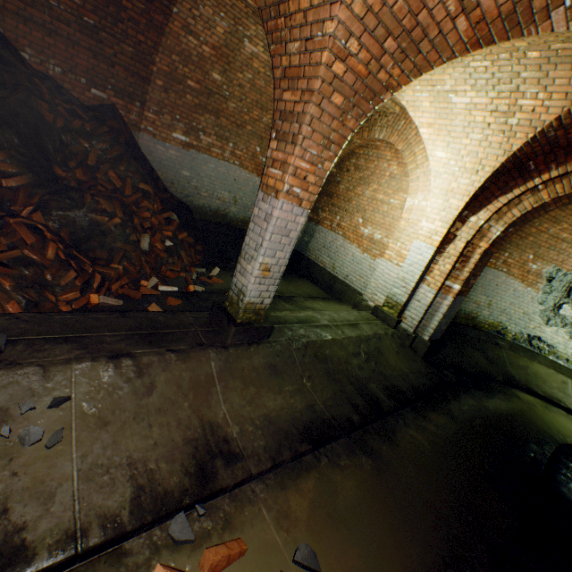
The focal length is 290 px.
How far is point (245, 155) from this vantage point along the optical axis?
25.3ft

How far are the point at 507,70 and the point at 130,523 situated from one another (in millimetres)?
6131

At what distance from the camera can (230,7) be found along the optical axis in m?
4.87

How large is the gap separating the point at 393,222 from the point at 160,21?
608 cm

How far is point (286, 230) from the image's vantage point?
3301 mm

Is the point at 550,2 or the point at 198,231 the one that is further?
the point at 198,231

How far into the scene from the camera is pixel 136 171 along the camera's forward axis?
530cm

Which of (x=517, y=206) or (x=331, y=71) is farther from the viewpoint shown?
(x=517, y=206)

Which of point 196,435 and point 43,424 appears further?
point 196,435

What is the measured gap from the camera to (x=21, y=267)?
3.04 meters

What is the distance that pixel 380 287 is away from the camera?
6.67 metres

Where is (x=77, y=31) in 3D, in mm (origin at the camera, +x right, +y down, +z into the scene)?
(-3554, -4331, 4871)

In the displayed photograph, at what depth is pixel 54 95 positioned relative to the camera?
174 inches

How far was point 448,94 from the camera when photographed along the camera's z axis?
4.54m

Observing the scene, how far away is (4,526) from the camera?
5.47 ft

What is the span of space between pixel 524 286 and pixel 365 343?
5.59 metres

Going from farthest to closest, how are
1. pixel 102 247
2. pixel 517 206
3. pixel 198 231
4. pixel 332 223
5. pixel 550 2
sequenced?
pixel 332 223 → pixel 198 231 → pixel 517 206 → pixel 102 247 → pixel 550 2

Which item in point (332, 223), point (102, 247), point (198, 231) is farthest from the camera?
point (332, 223)

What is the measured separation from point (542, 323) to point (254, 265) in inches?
345

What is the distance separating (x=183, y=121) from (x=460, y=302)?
23.9 feet

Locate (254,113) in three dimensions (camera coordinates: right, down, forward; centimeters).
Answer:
(-79, -426, 709)

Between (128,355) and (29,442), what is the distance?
0.91 meters

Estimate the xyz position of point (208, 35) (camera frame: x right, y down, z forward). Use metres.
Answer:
(-1.45, -4.71, 5.38)
